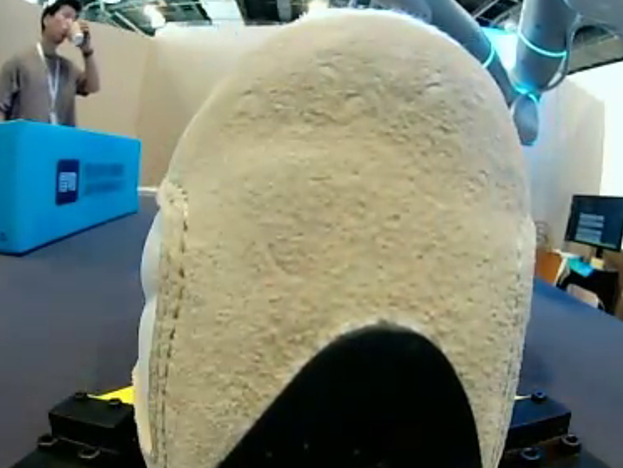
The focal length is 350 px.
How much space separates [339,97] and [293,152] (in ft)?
0.038

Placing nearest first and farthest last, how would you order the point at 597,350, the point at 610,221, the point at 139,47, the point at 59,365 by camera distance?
the point at 59,365 < the point at 597,350 < the point at 610,221 < the point at 139,47

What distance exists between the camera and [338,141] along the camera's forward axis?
0.051 meters

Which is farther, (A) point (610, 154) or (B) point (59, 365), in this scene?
(A) point (610, 154)

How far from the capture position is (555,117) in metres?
1.993

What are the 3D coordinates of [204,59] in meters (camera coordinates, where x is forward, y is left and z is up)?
(2.245, 0.768, 1.261)

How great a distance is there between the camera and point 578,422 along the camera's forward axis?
0.407 ft

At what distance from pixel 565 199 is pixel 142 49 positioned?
11.082ft

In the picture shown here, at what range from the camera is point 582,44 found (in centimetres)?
312.9

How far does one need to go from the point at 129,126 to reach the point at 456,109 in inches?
109.71

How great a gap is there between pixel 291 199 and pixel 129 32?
2884mm

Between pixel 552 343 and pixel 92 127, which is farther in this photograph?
pixel 92 127

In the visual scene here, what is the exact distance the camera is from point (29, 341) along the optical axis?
0.147 meters

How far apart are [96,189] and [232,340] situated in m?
0.507

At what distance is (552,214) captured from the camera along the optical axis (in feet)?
6.913

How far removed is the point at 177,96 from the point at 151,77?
1.007 ft

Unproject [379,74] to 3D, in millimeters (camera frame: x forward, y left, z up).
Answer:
(51, -11, 25)

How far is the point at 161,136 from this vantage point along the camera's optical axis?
2348 mm

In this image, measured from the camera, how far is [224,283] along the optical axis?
0.161 feet

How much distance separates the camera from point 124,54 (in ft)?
6.949

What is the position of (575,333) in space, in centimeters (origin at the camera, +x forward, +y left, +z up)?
(23.7, -23.2, -8.5)

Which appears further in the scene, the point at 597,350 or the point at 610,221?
the point at 610,221

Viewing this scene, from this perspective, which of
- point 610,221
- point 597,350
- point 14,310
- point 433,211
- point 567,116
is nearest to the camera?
point 433,211
